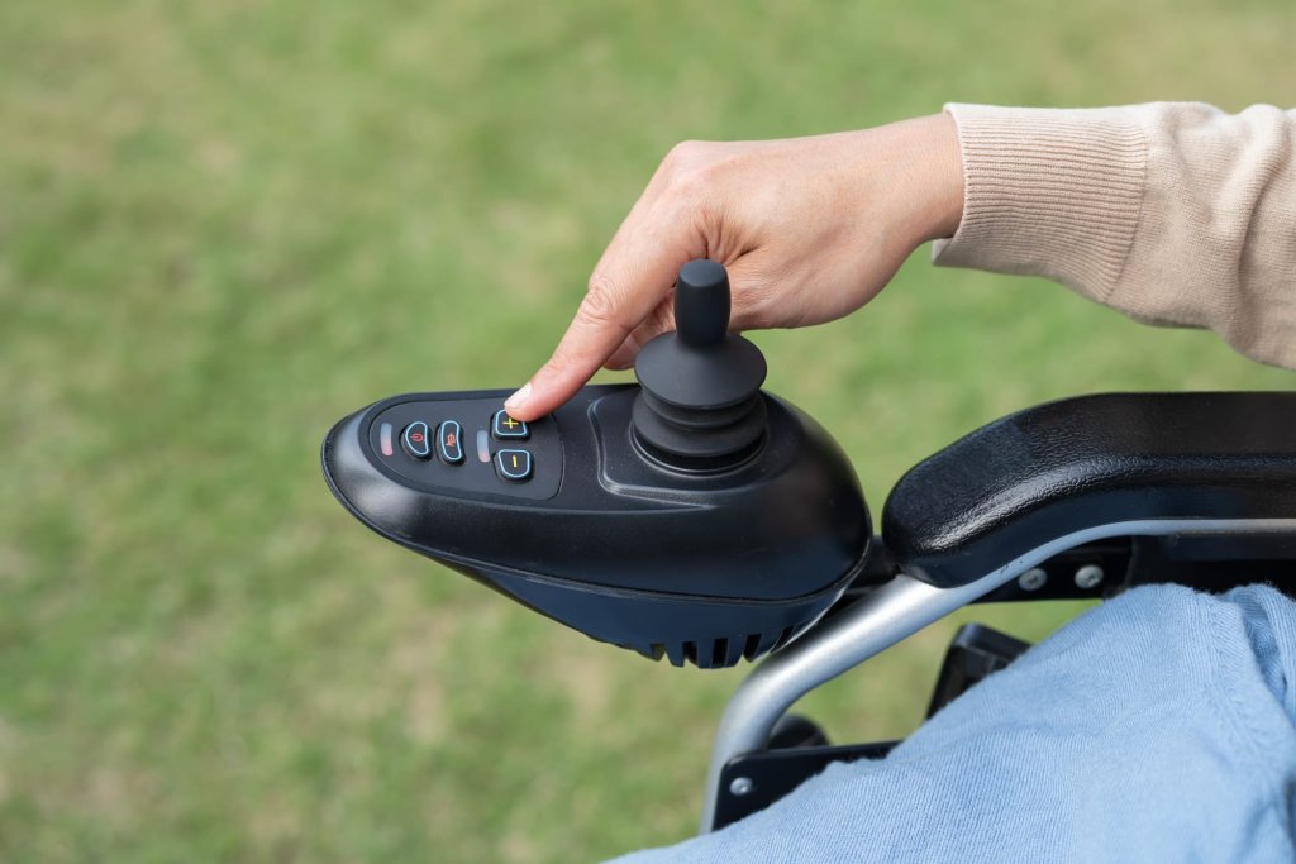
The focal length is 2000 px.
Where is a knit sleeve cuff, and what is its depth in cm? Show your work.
Location: (1048, 194)
Endpoints: (966, 191), (1142, 196)
Apparent span = √((1142 - 966)² + (196 - 191)²) = 176 px
True span ≈ 6.3 cm
Distance from the camera = focal length × true span / apparent span = 2000 × 6.3 / 176 = 71.6 cm
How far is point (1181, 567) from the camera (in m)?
0.664
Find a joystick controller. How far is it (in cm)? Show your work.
Location: (625, 493)
Endpoints: (322, 459), (870, 525)
Apparent span = √((870 - 322)² + (525 - 459)²) = 552 px
True span ≈ 17.7 cm
Distance from the camera = focal length × true span / apparent span = 2000 × 17.7 / 552 = 64.1 cm
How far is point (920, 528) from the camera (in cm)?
64.9
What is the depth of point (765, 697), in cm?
69.3
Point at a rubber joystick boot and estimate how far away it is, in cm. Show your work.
Location: (699, 381)
Endpoints: (696, 469), (704, 262)
Apparent span = √((704 - 696)² + (469 - 262)²) = 207 px
True span ≈ 6.6 cm
Distance from the camera = focal length × true span / apparent span = 2000 × 6.6 / 207 = 63.8 cm
